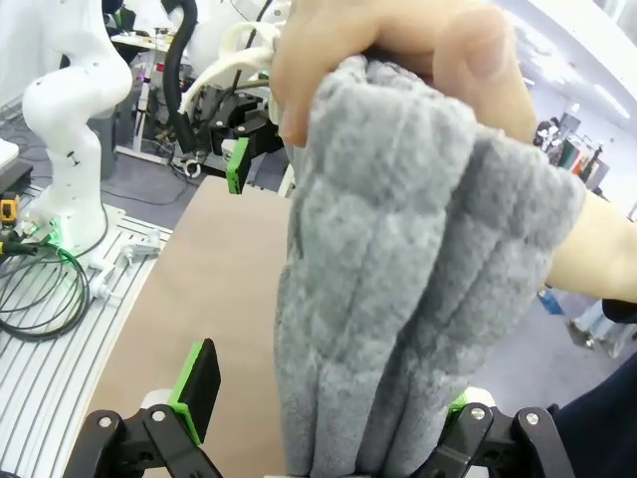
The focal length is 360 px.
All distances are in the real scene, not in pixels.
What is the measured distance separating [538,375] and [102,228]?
2545mm

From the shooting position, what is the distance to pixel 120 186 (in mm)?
2014

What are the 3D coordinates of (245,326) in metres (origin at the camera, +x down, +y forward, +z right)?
(0.117, 0.531, -0.111)

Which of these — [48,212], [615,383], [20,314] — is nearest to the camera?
[615,383]

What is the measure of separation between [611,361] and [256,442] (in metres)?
3.663

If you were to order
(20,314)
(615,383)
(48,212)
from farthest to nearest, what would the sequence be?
(48,212) > (20,314) > (615,383)

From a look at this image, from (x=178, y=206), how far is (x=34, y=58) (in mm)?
2071

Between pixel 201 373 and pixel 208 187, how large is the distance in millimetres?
719

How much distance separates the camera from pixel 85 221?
25.54 inches

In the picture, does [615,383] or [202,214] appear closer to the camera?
[615,383]

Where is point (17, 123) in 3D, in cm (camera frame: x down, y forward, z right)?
(-103.2, 208.2, -248.1)

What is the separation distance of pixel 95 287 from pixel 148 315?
23.5 cm

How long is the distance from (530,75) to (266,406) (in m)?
6.572

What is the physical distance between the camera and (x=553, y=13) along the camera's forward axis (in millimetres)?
2605

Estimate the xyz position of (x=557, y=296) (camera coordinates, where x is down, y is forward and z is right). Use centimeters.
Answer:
(47.1, 302.7, 239.6)

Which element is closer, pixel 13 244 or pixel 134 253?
pixel 13 244

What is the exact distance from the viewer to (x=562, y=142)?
388.8cm

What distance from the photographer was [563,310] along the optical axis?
112.20 inches

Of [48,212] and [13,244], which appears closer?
[13,244]

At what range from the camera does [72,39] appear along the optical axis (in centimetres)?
44.7

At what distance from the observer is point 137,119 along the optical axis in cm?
210.4

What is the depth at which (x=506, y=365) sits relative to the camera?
199.7 cm

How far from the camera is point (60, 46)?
1.477 feet
